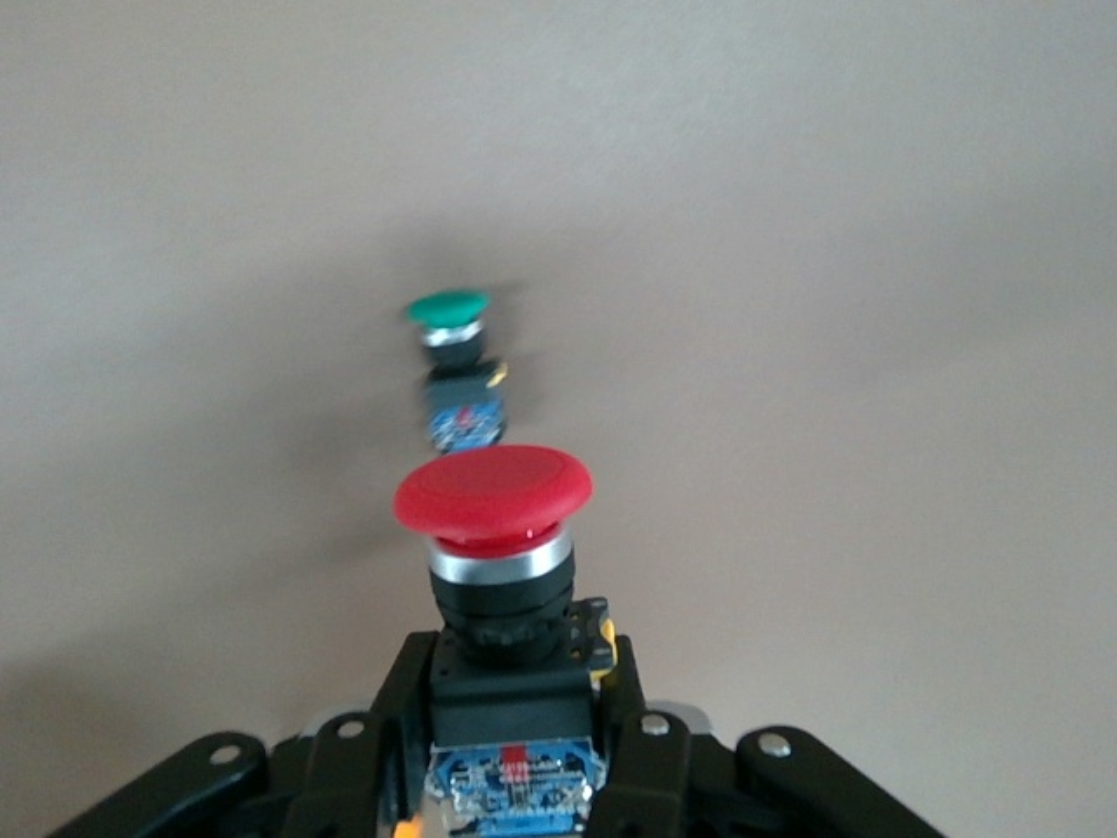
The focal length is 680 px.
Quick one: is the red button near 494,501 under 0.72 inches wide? Nope
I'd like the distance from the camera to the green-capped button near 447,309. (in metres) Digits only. 0.324
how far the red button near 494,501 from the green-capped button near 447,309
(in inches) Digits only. 8.4
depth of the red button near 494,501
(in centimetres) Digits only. 12.6
